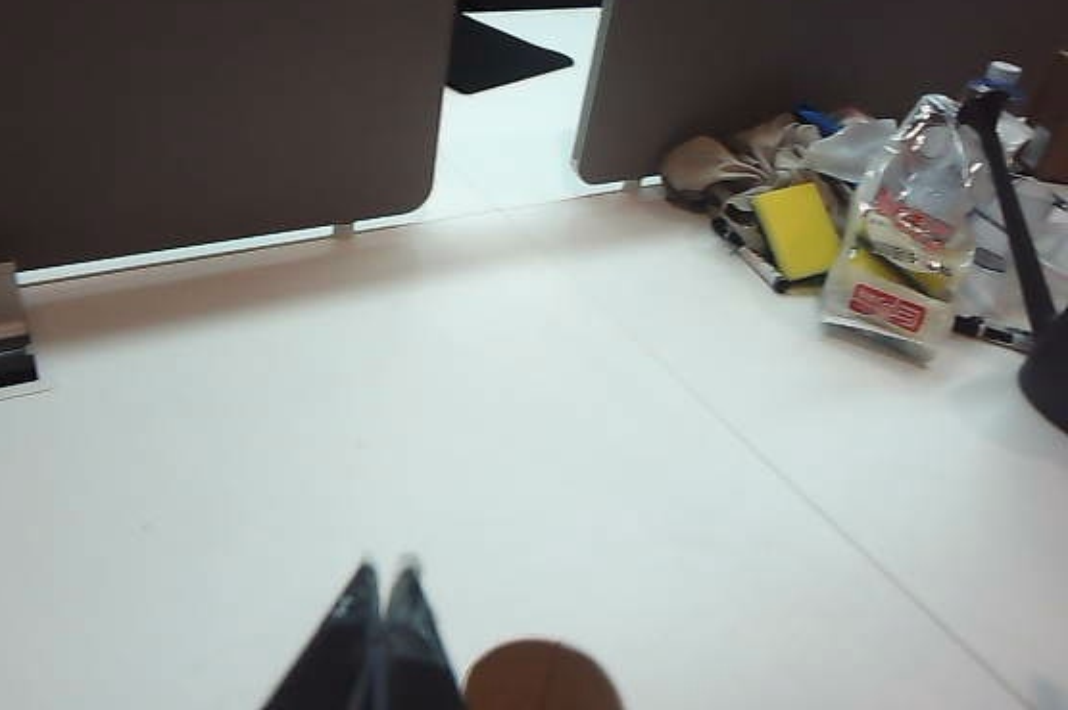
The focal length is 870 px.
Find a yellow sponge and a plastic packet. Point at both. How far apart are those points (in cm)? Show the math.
Yellow sponge: pixel (792, 215), depth ≈ 97.8 cm
Plastic packet: pixel (907, 240), depth ≈ 89.2 cm
Difference across the image ≈ 8.9 cm
Depth difference = 97.8 - 89.2 = 8.6 cm
Straight-line distance = √(difference across the image² + depth difference²) = √(8.9² + 8.6²) = 12.4 cm
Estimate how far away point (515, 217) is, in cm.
103.8
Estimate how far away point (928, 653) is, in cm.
58.7
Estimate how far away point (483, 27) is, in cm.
163.8
